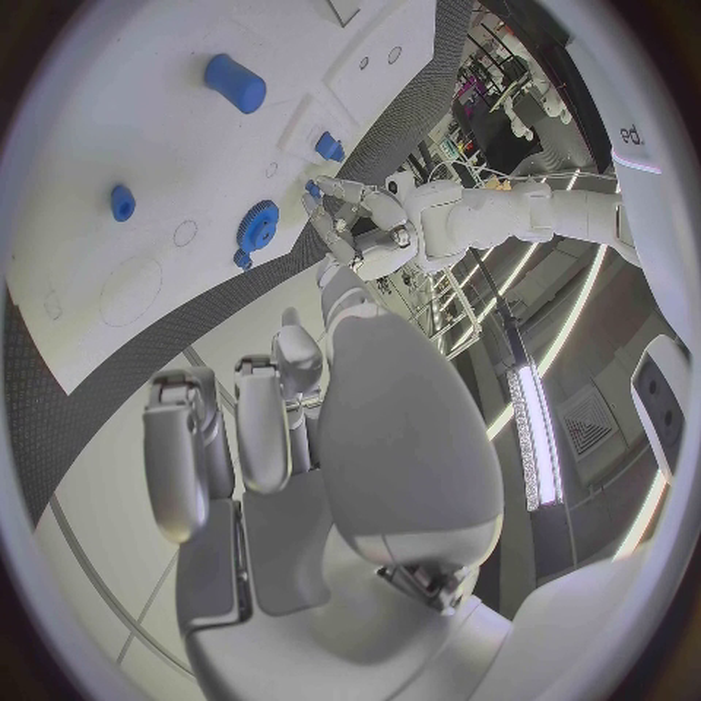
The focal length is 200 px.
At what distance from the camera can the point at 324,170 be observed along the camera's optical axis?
0.811 feet

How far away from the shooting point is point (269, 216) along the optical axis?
212 millimetres

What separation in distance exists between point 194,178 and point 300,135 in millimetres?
109

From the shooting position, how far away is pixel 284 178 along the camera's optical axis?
196mm

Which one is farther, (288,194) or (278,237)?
(278,237)

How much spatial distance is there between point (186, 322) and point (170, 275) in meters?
0.097

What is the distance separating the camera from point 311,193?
233 millimetres

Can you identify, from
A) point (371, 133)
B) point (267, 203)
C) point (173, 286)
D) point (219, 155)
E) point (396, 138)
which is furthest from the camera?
point (396, 138)

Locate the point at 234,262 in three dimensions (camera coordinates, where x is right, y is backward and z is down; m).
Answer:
(-0.146, -0.230, -0.094)

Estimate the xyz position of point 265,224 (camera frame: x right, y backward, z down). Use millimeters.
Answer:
(-95, -209, -122)

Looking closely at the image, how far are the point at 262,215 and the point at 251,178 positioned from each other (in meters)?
0.046

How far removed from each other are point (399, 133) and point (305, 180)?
0.285 meters

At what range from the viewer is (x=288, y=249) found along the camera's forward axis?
1.212 feet

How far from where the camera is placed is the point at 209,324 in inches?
11.71

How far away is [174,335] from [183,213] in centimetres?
16.0

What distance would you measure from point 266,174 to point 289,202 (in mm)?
81

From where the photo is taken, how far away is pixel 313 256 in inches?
22.86

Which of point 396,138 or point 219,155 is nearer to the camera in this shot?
point 219,155

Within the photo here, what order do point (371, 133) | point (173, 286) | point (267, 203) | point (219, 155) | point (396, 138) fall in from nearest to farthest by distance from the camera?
point (219, 155) < point (173, 286) < point (267, 203) < point (371, 133) < point (396, 138)

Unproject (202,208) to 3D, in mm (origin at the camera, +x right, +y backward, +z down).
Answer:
(-125, -130, -101)

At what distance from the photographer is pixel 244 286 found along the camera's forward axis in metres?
0.331

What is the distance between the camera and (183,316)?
0.685ft

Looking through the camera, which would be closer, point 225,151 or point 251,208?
point 225,151
